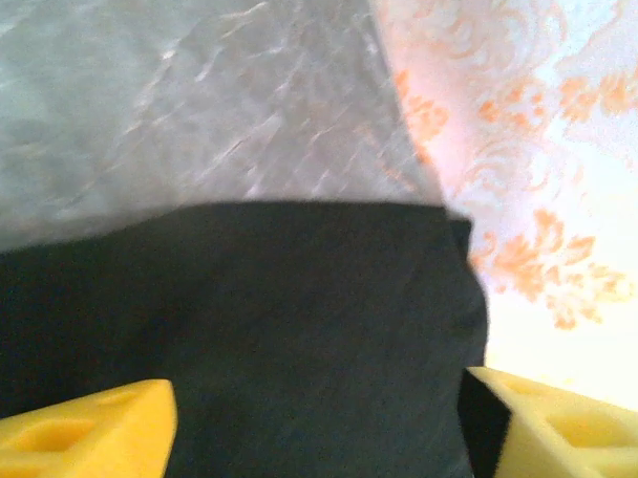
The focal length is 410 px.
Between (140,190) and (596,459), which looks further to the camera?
(140,190)

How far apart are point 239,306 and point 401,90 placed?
0.315 ft

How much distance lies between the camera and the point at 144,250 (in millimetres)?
104

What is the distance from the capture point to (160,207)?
0.105 metres

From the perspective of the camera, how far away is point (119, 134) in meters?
0.098

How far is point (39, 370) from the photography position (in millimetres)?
92

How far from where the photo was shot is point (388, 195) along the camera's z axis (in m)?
0.154

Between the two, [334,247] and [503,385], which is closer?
[503,385]

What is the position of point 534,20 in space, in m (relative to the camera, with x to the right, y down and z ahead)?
(0.065, -0.066, 0.124)

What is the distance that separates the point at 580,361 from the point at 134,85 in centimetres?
20.4

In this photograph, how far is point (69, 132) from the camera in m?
0.091

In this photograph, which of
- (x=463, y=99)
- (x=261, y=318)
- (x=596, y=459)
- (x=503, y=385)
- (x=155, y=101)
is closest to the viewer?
(x=596, y=459)

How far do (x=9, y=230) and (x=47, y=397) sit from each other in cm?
3.9

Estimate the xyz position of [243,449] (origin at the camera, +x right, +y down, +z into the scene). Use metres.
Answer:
(-0.024, 0.067, 0.130)

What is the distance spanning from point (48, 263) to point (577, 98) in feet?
0.502

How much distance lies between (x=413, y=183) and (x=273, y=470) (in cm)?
11.4

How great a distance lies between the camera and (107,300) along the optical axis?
0.327ft

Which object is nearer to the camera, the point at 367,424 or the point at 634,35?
the point at 634,35

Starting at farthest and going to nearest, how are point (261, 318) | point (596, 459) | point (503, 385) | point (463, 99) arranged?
point (463, 99) > point (261, 318) > point (503, 385) > point (596, 459)

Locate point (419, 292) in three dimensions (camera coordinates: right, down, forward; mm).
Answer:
(41, 22, 170)

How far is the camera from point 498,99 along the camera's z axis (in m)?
0.144

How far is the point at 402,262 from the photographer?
0.162 m
